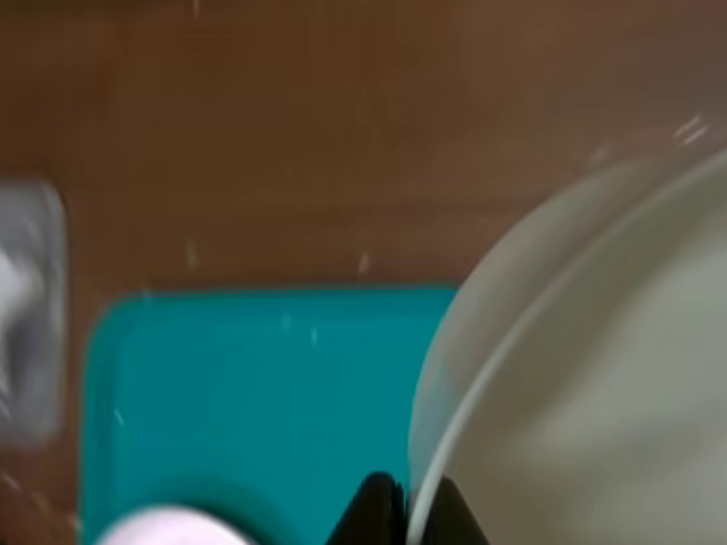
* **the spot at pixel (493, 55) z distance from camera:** 36.4 centimeters
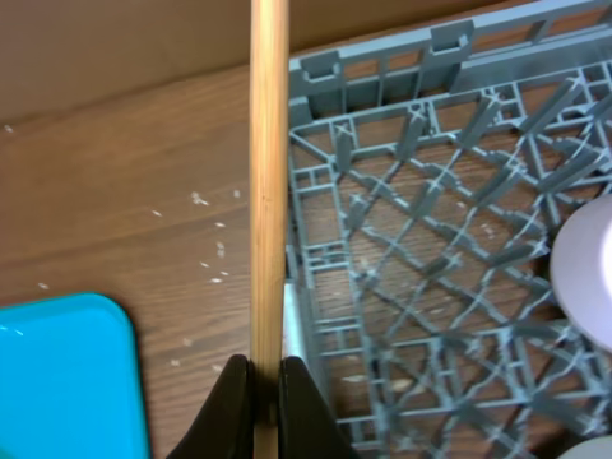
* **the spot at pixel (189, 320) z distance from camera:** 37.8 centimeters
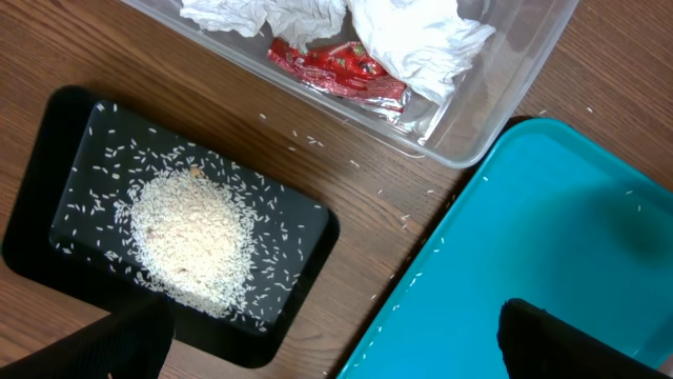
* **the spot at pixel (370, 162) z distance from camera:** 33.8 centimeters
